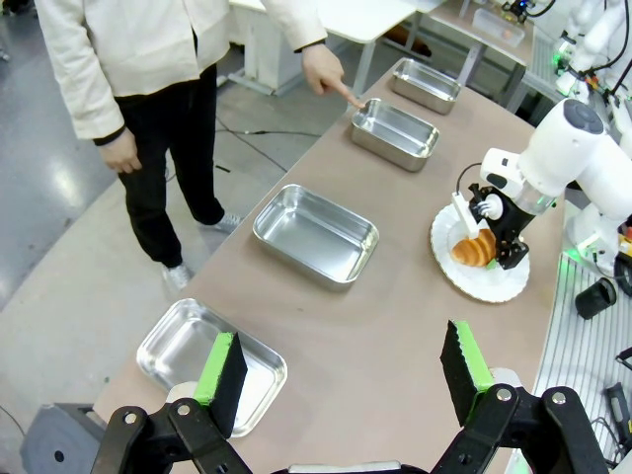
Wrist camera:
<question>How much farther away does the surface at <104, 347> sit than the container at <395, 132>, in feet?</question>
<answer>1.6ft.</answer>
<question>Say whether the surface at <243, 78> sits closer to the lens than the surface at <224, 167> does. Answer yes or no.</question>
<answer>No.</answer>
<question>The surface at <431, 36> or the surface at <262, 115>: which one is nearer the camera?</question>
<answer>The surface at <262, 115>.</answer>
